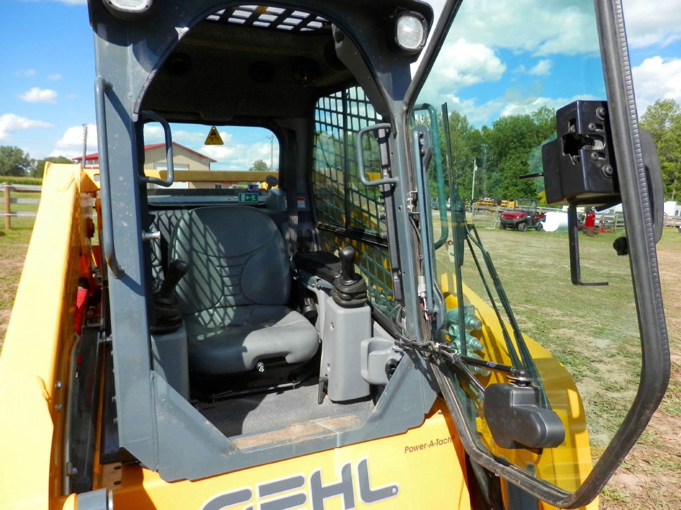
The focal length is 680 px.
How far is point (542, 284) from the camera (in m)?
1.571
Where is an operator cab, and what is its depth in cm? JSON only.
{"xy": [272, 249], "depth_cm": 265.9}
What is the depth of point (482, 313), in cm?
178.6
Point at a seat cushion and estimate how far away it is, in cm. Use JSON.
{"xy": [247, 337], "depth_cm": 229.6}
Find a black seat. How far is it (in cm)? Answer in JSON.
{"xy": [237, 292], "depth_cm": 261.7}
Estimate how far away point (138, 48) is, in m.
1.648
